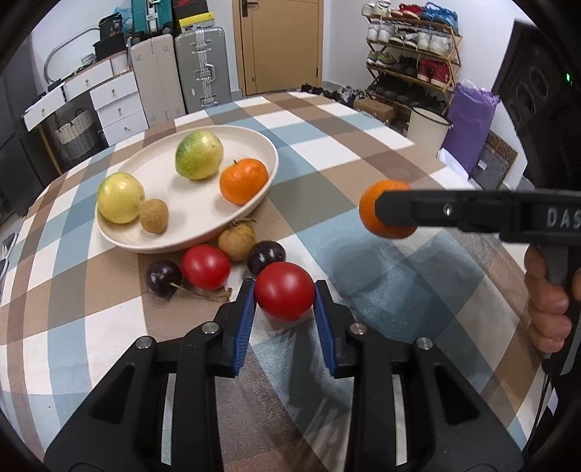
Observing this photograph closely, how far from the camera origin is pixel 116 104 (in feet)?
3.331

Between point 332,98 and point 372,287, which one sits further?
point 332,98

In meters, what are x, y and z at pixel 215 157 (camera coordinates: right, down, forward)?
(-0.066, -0.066, 0.199)

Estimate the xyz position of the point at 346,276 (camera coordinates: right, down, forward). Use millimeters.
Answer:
(44, 34, 149)

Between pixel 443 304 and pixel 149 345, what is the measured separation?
180 mm

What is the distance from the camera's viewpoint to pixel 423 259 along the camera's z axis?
0.506ft

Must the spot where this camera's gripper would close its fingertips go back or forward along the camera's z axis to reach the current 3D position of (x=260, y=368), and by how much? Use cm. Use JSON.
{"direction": "back", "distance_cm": 2.2}

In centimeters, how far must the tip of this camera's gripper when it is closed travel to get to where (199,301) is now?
5.9

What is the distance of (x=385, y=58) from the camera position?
1.107 m

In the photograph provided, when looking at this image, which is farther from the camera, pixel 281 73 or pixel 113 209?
pixel 281 73

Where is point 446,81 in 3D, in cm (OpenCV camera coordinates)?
(94.1, -84.7, 82.7)

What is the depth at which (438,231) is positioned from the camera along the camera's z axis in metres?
0.173

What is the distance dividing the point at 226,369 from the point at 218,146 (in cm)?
19.1

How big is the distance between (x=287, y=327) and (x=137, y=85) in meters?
1.663

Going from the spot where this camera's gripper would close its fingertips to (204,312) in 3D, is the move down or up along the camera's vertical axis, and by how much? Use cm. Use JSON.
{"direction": "down", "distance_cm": 2.1}

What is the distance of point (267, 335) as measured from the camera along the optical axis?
0.402ft

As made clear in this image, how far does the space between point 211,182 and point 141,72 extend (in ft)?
4.892

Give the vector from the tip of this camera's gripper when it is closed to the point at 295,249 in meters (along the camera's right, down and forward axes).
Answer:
(0.008, -0.018, 0.035)

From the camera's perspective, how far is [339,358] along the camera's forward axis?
0.219ft

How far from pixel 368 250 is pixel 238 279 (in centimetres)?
9.8

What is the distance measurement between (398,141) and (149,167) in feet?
1.157

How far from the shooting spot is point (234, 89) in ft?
5.950

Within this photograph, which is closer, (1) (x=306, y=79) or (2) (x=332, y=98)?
(2) (x=332, y=98)

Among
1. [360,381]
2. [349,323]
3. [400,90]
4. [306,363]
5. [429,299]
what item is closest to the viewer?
[360,381]

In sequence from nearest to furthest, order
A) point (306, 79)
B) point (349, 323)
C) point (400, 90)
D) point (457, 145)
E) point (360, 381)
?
point (360, 381) → point (349, 323) → point (457, 145) → point (400, 90) → point (306, 79)

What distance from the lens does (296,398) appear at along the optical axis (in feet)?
0.315

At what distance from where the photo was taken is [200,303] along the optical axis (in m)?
0.136
